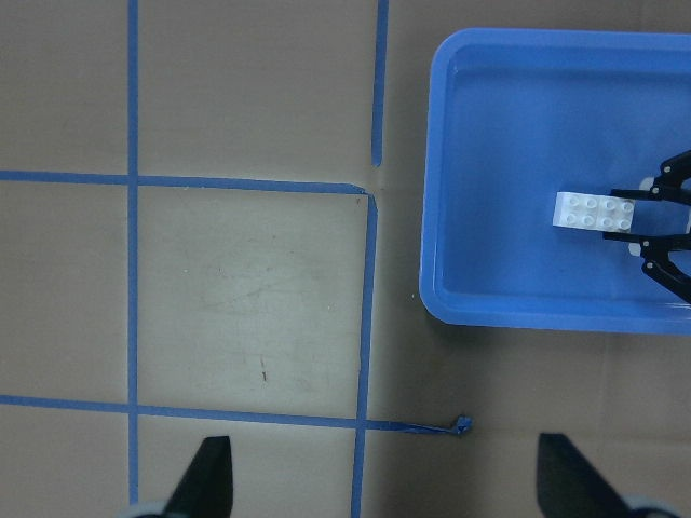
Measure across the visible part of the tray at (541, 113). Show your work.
True span: about 25.8 cm
Opposite edges: (554, 328), (564, 32)
Span in the image = sqrt((564 - 554)^2 + (328 - 32)^2) = 296 px
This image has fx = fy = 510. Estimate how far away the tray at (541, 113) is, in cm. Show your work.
Depth = focal length * true span / span in the image = 510 * 25.8 / 296 = 44.5 cm
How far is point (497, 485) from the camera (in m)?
0.517
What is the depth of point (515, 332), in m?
0.498
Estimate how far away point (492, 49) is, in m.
0.443
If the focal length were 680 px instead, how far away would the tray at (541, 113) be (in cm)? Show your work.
Depth = focal length * true span / span in the image = 680 * 25.8 / 296 = 59.3 cm
